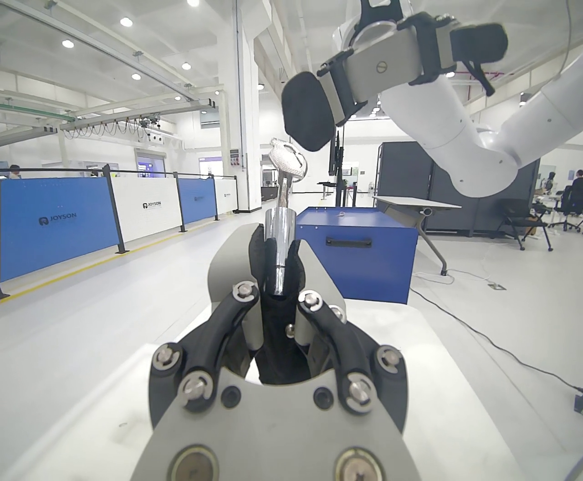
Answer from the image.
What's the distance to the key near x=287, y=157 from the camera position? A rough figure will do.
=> About 14 cm.
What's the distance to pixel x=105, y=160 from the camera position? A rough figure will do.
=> About 552 cm.
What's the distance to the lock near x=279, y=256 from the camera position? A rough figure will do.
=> About 12 cm.
